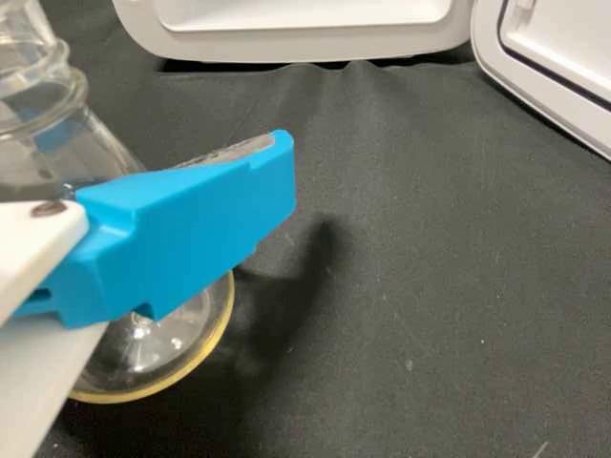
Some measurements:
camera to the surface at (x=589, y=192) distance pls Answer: About 218 millimetres from the camera.
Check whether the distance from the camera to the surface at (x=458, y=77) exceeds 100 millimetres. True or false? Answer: True
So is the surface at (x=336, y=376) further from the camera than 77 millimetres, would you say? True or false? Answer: True
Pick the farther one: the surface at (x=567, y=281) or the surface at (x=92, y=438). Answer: The surface at (x=567, y=281) is the farther one.
